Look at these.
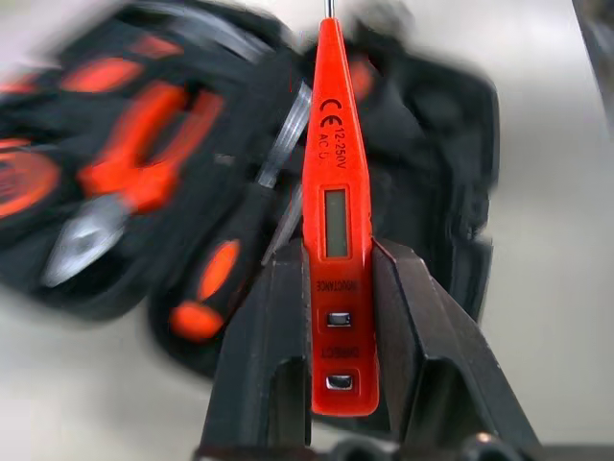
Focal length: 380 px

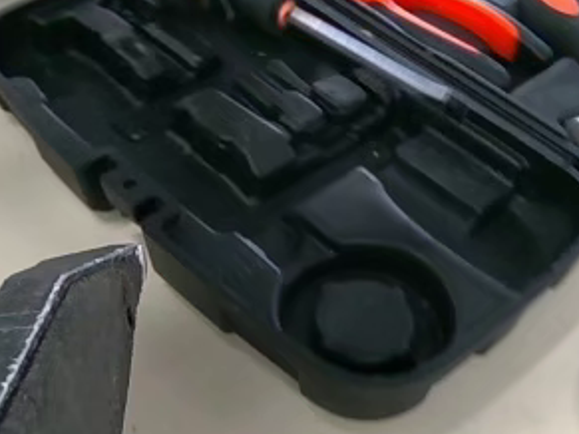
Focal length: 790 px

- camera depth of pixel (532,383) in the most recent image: 24 centimeters.
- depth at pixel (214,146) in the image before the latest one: 20 centimeters.
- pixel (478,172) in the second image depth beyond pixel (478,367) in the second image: 6 centimeters.
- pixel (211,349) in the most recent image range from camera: 25 centimeters.
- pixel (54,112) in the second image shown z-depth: 32 centimeters.
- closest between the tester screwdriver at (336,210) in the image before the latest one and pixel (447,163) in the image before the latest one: The tester screwdriver at (336,210) in the image before the latest one.
